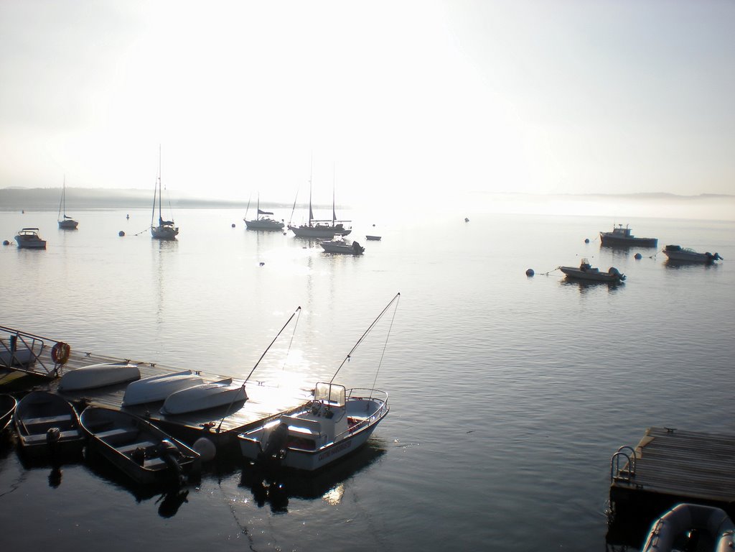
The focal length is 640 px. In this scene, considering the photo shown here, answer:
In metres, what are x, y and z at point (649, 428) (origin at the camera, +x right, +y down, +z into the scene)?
(11.46, 6.19, 26.12)

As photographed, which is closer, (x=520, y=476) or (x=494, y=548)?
(x=494, y=548)

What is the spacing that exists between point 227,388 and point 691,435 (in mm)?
19247

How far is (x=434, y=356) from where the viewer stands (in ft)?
139

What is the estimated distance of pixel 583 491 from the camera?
75.4 ft

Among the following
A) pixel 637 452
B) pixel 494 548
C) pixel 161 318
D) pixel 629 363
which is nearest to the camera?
pixel 494 548

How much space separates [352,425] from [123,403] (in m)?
9.95

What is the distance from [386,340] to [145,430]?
964 inches

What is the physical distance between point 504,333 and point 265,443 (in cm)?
3068

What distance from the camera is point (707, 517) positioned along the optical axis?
18234mm

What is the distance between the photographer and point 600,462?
83.6ft

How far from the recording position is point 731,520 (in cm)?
1880

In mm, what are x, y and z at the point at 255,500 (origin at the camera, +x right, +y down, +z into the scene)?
(-3838, 7713, 22141)

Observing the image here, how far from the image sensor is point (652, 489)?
65.2 feet

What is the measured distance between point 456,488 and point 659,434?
8.59 metres

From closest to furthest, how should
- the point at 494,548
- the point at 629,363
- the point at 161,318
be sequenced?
the point at 494,548 → the point at 629,363 → the point at 161,318

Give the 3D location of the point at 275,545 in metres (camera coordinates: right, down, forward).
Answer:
(-2.79, 8.12, 19.45)

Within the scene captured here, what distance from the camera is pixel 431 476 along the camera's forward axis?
2422 cm

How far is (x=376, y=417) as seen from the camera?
27.1 m

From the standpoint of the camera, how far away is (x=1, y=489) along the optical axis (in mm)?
22250

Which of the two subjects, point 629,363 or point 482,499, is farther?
point 629,363

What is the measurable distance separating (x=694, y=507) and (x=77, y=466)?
2130 cm
